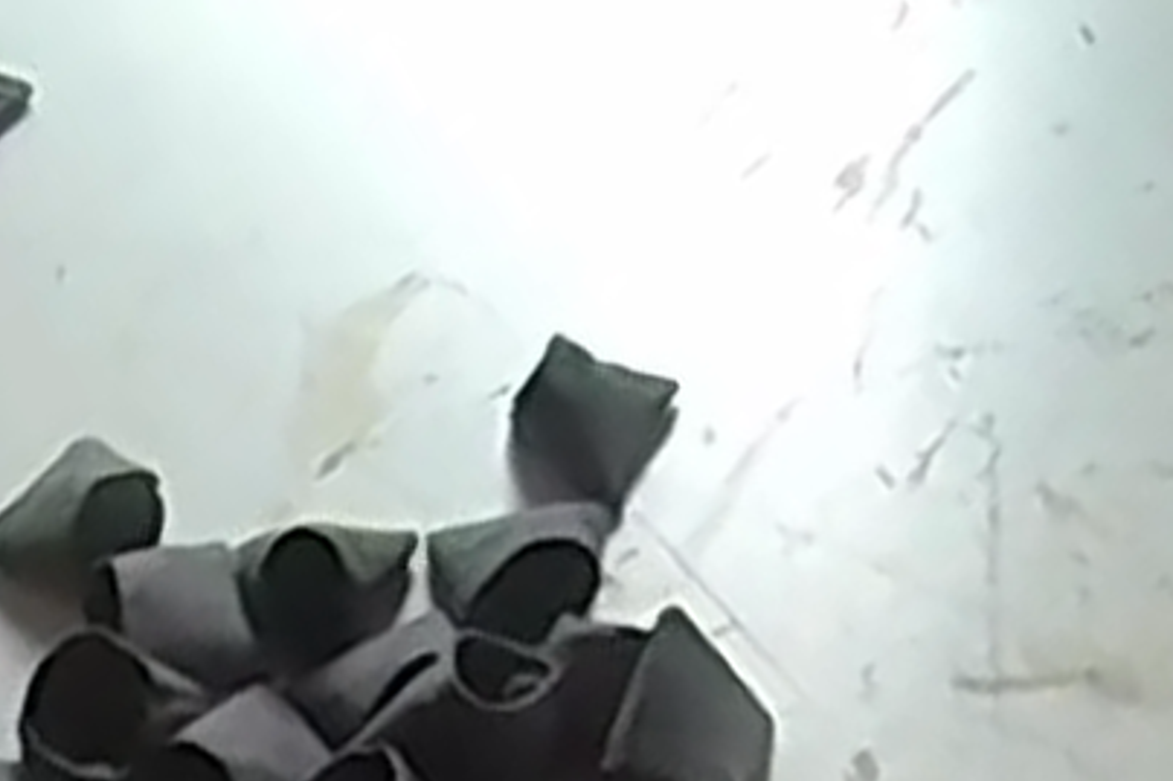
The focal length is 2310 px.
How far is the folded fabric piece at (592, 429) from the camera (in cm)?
56.5
